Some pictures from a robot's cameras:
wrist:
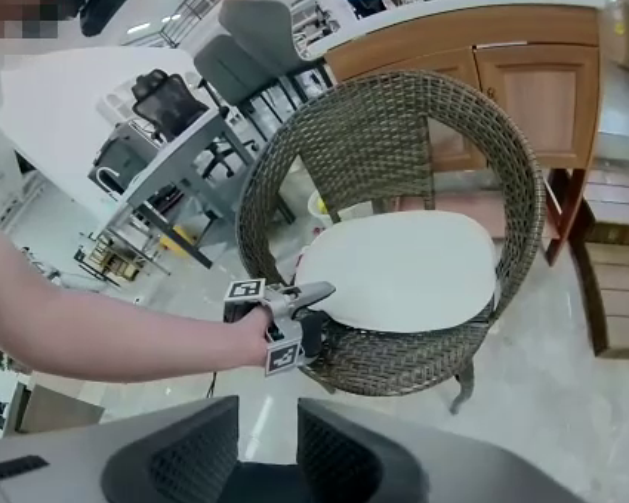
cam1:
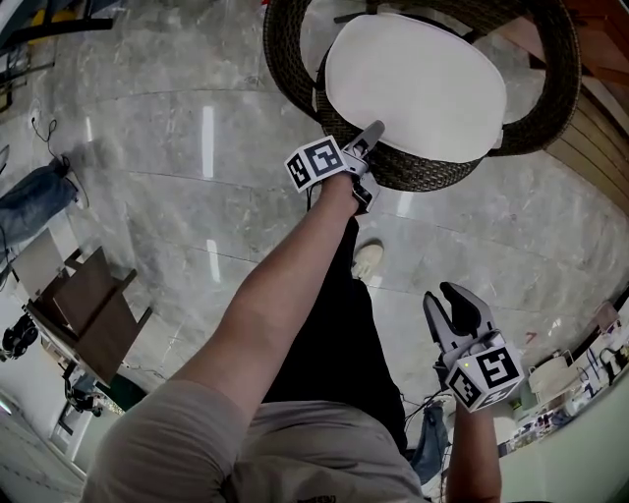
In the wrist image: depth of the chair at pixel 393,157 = 47.0 centimetres
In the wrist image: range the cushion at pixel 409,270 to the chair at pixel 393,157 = 23.7 centimetres
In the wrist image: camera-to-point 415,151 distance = 44.1 centimetres
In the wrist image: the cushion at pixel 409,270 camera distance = 42.0 centimetres
